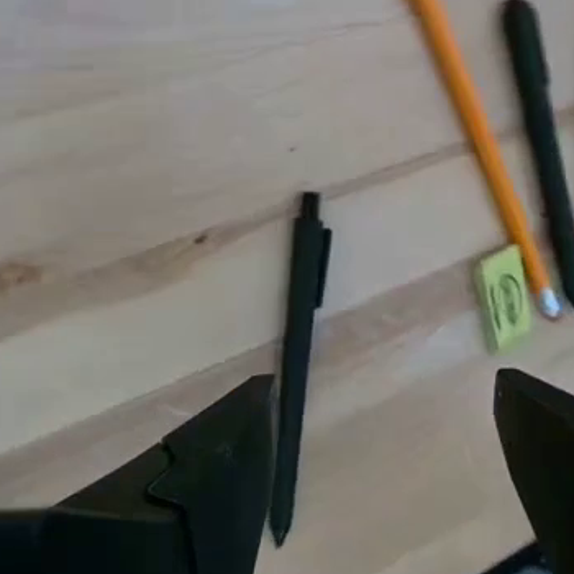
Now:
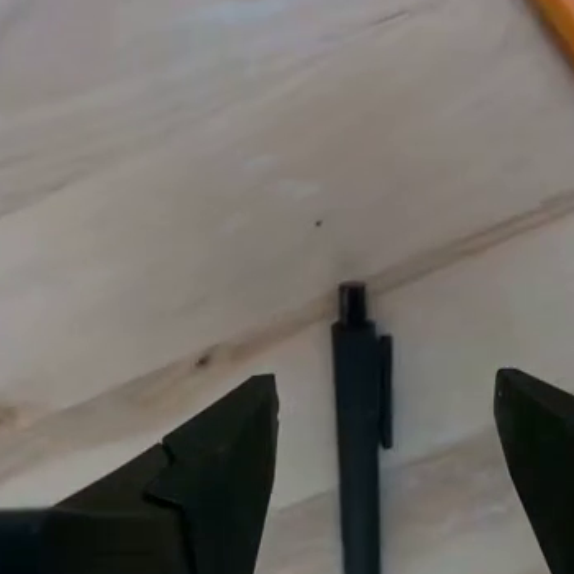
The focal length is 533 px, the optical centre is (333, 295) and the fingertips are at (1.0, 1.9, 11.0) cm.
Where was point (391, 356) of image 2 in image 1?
[329, 243]
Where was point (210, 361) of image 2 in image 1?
[206, 240]
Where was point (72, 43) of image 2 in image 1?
out of view
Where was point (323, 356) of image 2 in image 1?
[285, 240]
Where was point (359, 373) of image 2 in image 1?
[308, 254]
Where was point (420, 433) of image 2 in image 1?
[337, 297]
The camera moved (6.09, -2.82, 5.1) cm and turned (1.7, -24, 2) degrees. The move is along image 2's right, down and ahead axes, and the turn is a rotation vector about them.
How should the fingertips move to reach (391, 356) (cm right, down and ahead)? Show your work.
Same point in image 1: (329, 243)
Lens distortion: small
With the camera's turn undone = (329, 243) rotated by (-1.7, 24, -2) degrees = (563, 251)
Shift in x = 563 - 391 = 172 px
Pixels from centre = 563 - 333 = 230 px
Depth = (focal length · move right - pixels from centre · move ahead) / shift = (533 · 6.09 - 230 · 5.1) / 172 = (3245.97 - 1173) / 172 = 2072.97 / 172 = 12.1 cm
Right of the camera = (x - centre x) · depth / focal length = (391 - 333) · 12.1 / 533 = 1.3 cm
Down from the camera = (y - centre y) · depth / focal length = (356 - 295) · 12.1 / 533 = 1.4 cm
From the fingertips = (right, down, depth) - fingertips = (1.3, 1.4, 12.1) - (1.0, 1.9, 11.0) = (0.3, -0.5, 1.1) cm
Would closing now pinch that exact spot? maybe
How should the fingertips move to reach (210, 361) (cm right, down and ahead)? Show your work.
Same point in image 1: (206, 240)
Lens distortion: small
With the camera's turn undone = (206, 240) rotated by (-1.7, 24, -2) degrees = (431, 257)
Shift in x = 431 - 210 = 221 px
Pixels from centre = 431 - 333 = 98 px
Depth = (focal length · move right - pixels from centre · move ahead) / shift = (533 · 6.09 - 98 · 5.1) / 221 = (3245.97 - 499.8) / 221 = 2746.17 / 221 = 12.4 cm
Right of the camera = (x - centre x) · depth / focal length = (210 - 333) · 12.4 / 533 = -2.9 cm
Down from the camera = (y - centre y) · depth / focal length = (361 - 295) · 12.4 / 533 = 1.5 cm
From the fingertips = (right, down, depth) - fingertips = (-2.9, 1.5, 12.4) - (1.0, 1.9, 11.0) = (-3.9, -0.4, 1.4) cm
Would closing now pinch that exact spot? maybe
